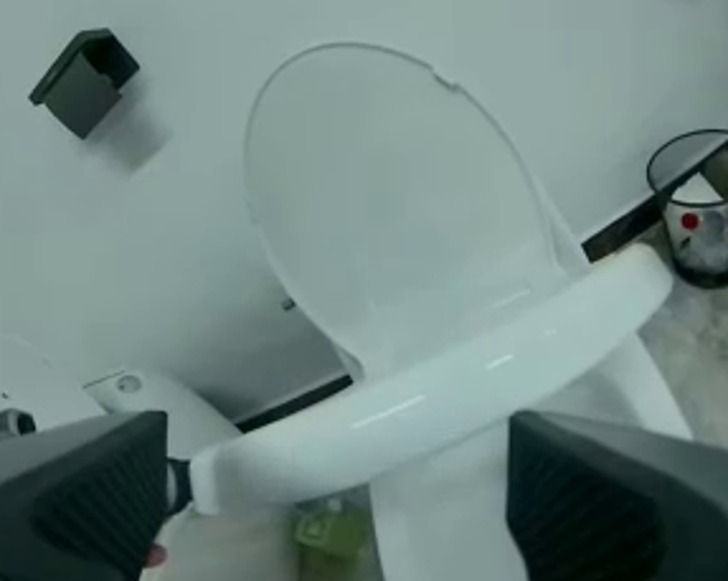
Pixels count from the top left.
Out of the spot at (79, 87) and the spot at (8, 287), closest to the camera is the spot at (79, 87).
The camera is separated from the spot at (11, 11) by 44.1 cm.
The distance of the spot at (11, 11) from the spot at (8, 287) is about 74.7 cm.
